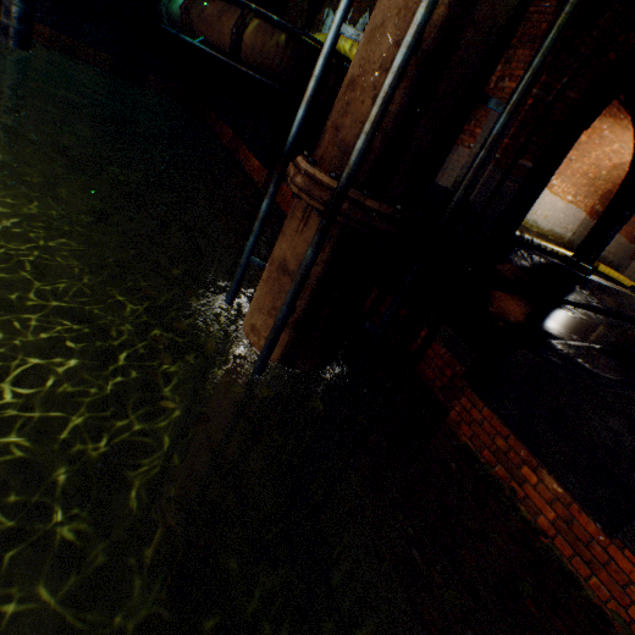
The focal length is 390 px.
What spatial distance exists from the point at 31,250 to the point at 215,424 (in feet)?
30.9

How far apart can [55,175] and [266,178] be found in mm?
9506

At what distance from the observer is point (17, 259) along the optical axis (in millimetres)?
9828

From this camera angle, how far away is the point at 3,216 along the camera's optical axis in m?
11.4

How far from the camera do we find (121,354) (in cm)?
848

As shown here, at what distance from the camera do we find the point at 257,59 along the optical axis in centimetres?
770

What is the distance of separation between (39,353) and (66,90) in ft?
35.0

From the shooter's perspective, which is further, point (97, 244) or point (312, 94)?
point (97, 244)

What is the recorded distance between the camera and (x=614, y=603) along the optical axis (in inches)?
111

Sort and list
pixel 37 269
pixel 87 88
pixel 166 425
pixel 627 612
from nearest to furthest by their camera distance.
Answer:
pixel 627 612, pixel 166 425, pixel 37 269, pixel 87 88

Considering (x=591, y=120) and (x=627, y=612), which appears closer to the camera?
(x=627, y=612)

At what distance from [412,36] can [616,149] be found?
16.1 meters

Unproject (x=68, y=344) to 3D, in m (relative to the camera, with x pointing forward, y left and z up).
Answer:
(8.41, 5.07, -0.53)

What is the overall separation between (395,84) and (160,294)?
9.37m

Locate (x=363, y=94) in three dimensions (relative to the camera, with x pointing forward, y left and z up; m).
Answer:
(2.72, -0.34, 1.62)

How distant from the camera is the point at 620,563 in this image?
2.80m

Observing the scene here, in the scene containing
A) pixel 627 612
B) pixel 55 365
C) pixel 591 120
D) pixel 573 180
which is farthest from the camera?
pixel 573 180

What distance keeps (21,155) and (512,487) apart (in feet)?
55.9

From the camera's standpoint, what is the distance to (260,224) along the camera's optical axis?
3.77 meters

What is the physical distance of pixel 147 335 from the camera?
920 centimetres

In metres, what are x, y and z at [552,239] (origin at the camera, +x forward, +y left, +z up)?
(16.94, -10.72, 3.55)

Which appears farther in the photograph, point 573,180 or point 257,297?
point 573,180

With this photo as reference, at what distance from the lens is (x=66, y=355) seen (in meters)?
8.16
